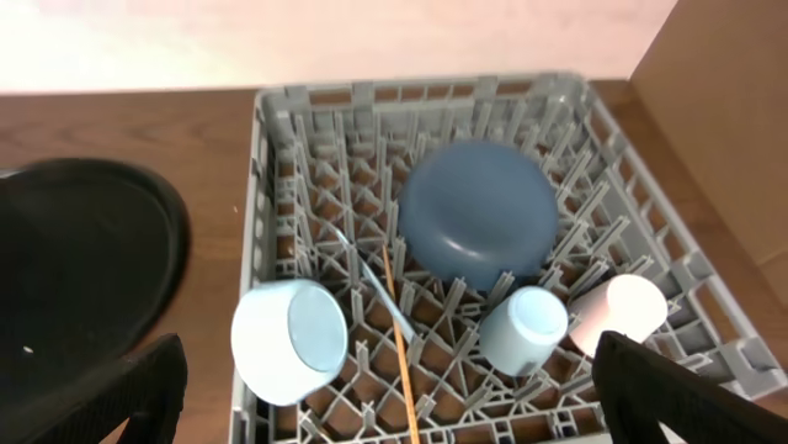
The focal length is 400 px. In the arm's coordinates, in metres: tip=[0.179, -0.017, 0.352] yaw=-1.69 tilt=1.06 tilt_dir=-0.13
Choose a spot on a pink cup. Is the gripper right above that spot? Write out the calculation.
Pink cup: at (621, 312)
Where the gripper would land: below the image
Gap right in the image ≈ 0.226 m
Gap up in the image ≈ 0.130 m
Image right, in the arm's axes = (cos(yaw), sin(yaw)) = (cos(-1.69), sin(-1.69)) = (-0.119, -0.993)
Image up, in the arm's axes = (-sin(yaw), cos(yaw)) = (0.993, -0.119)
Move = gap right × image right + gap up × image up = 0.226 × (-0.119, -0.993) + 0.130 × (0.993, -0.119) = (0.102, -0.240) m
Goal = tip + move = (0.179, -0.017) + (0.102, -0.240) = (0.281, -0.257) m
Length of the move = √(0.102² + (-0.240)²) = 0.261 m
Lined up (within 0.02 m)? 0.261 ≥ 0.02, so no
